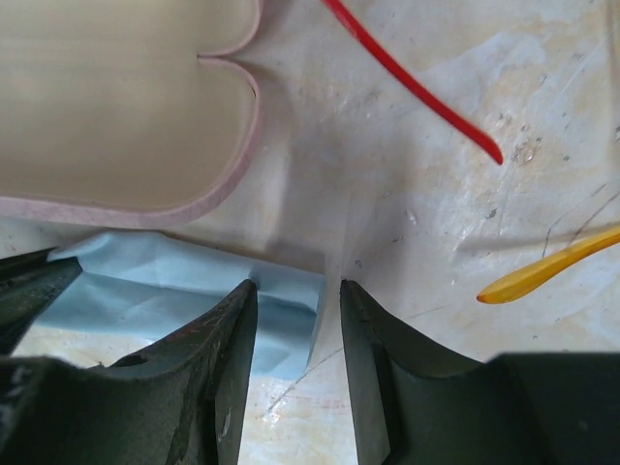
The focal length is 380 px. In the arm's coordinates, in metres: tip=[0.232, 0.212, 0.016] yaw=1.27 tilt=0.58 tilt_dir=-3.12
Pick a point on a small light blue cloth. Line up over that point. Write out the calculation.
Small light blue cloth: at (145, 283)
Going straight down, the gripper lands at: (301, 285)
Offset right in the picture ≈ -0.069 m
Offset up in the picture ≈ -0.006 m
Picture right, in the arm's axes = (cos(yaw), sin(yaw)) = (cos(1.27), sin(1.27)) = (0.296, 0.955)
Picture up, in the arm's axes = (-sin(yaw), cos(yaw)) = (-0.955, 0.296)
Move = offset right × picture right + offset up × picture up = -0.069 × (0.296, 0.955) + (-0.006) × (-0.955, 0.296) = (-0.015, -0.068) m
Target = tip + move = (0.232, 0.212) + (-0.015, -0.068) = (0.217, 0.144) m
Length of the move = √((-0.015)² + (-0.068)²) = 0.070 m
Already lined up (within 0.02 m)? 0.070 ≥ 0.02, so no
